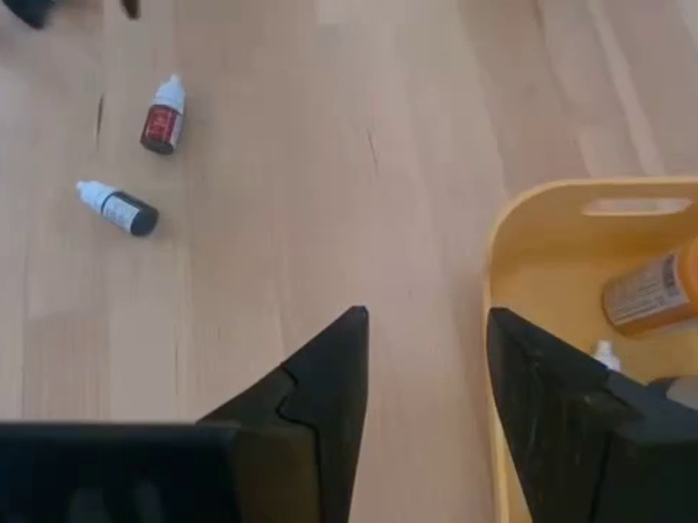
The tan-orange tray at (556, 276) appears at a camera distance of 250 mm.
Point (492, 468) is at a depth of 229 mm.
The estimated distance from point (183, 22) to point (541, 86) is 237 mm.
From the camera's viewpoint, the farther of point (697, 459) and point (183, 22) is point (183, 22).
In this photo, of point (335, 465) and point (556, 179), the one closer to the camera is point (335, 465).
Point (556, 179) lies at a distance from the tan-orange tray at (556, 276) of about 60 mm.
The distance from the camera to point (423, 209) is 269 mm.
